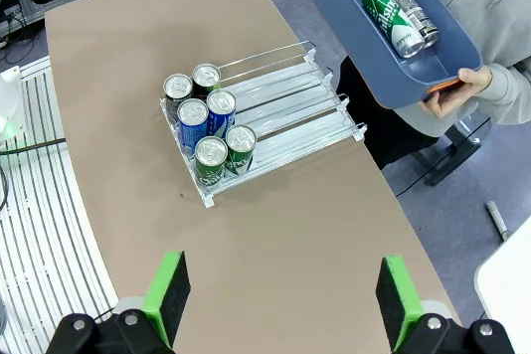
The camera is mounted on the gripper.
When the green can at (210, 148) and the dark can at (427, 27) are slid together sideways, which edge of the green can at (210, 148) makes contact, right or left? right
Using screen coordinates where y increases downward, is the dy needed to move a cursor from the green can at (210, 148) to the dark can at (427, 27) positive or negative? negative
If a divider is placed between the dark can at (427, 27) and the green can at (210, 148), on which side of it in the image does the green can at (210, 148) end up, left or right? left
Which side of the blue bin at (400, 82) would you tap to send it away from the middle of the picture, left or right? left
